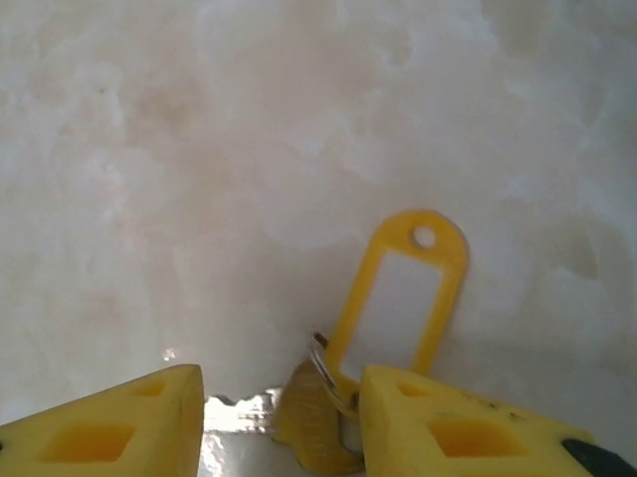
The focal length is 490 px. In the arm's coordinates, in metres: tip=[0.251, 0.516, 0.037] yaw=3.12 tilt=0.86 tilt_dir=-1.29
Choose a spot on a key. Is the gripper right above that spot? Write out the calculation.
Key: at (310, 430)
Going straight down, the gripper lands at: (313, 388)
Error right in the picture ≈ -0.001 m
Error up in the picture ≈ -0.009 m
Picture right, in the arm's axes = (cos(yaw), sin(yaw)) = (cos(3.12), sin(3.12)) = (-1.000, 0.022)
Picture up, in the arm's axes = (-sin(yaw), cos(yaw)) = (-0.022, -1.000)
Move = error right × picture right + error up × picture up = -0.001 × (-1.000, 0.022) + (-0.009) × (-0.022, -1.000) = (0.001, 0.009) m
Goal = tip + move = (0.251, 0.516) + (0.001, 0.009) = (0.252, 0.525) m
Distance to move = √(0.001² + 0.009²) = 0.009 m
Lined up (within 0.02 m)? 0.009 < 0.02, so yes
